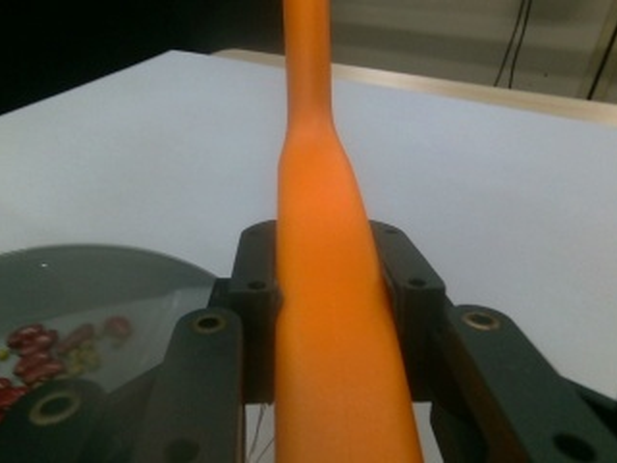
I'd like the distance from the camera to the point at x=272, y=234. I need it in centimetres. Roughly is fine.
11 cm.
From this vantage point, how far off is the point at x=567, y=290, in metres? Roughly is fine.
0.19 m.
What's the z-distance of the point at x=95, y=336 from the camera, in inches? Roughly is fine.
7 in.
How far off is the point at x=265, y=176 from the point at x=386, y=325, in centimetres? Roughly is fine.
21 cm.
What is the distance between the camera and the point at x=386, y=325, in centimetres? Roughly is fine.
8 cm.
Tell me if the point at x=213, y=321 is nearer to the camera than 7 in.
Yep.
